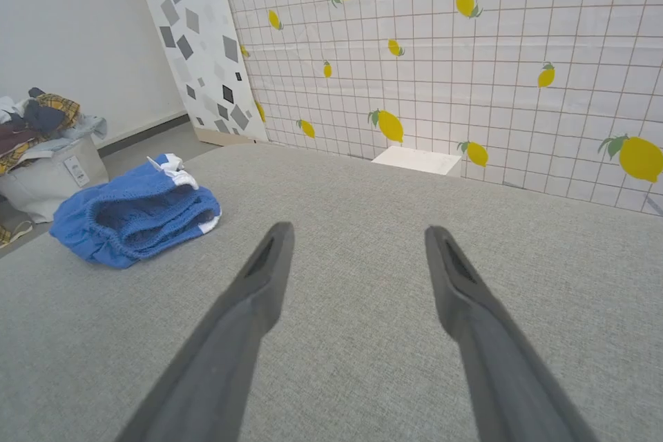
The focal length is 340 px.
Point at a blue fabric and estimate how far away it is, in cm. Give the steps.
Location: (127, 218)
Endpoints: (65, 245), (201, 187)
Apparent size = sqrt((201 - 65)^2 + (245 - 187)^2) = 148 px
True size: about 13.8 cm
Distance from the camera = focal length * true size / apparent size = 340 * 13.8 / 148 = 31.7 cm
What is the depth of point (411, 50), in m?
0.848
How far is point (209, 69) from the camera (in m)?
1.362
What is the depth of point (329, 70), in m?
1.027
